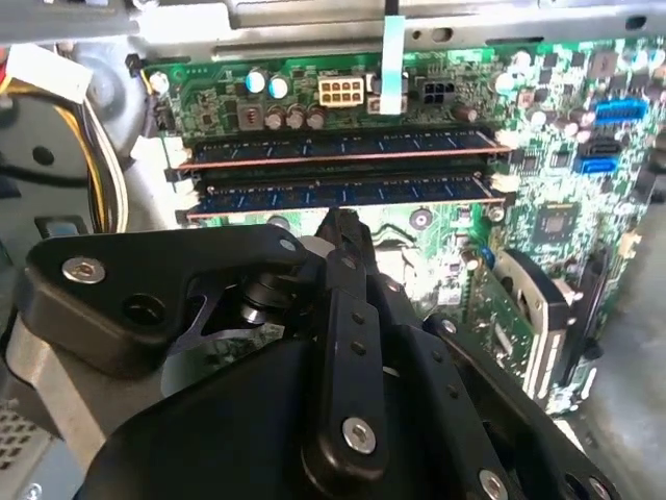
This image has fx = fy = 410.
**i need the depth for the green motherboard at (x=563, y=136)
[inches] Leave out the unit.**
7.7

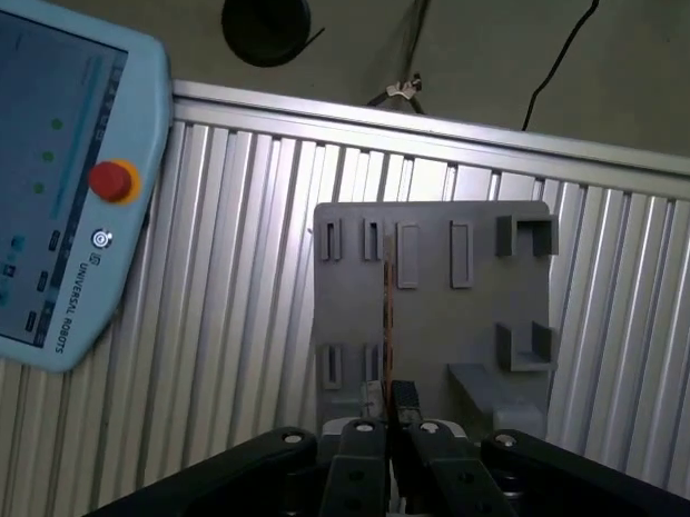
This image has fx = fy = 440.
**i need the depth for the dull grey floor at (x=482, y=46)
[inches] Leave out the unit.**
46.1

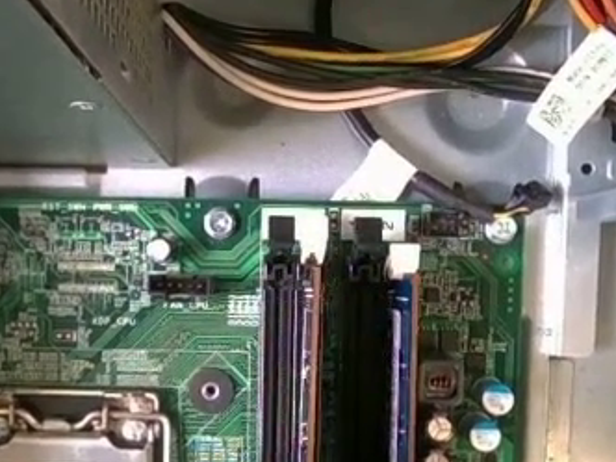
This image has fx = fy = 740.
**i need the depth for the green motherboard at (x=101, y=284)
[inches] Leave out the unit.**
7.3

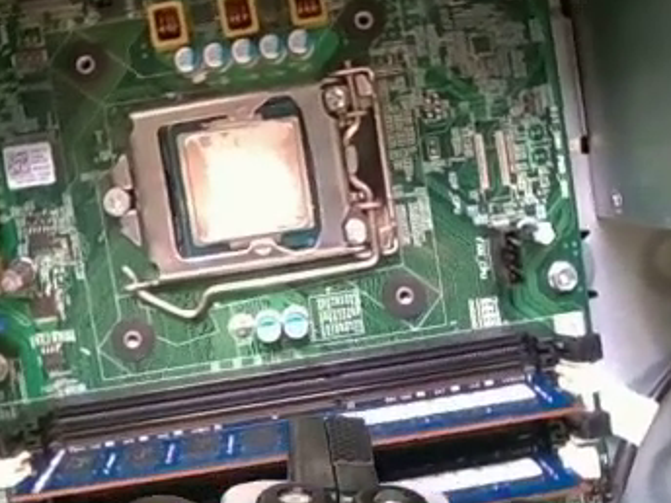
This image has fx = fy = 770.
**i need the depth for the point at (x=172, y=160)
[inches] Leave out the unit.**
7.9

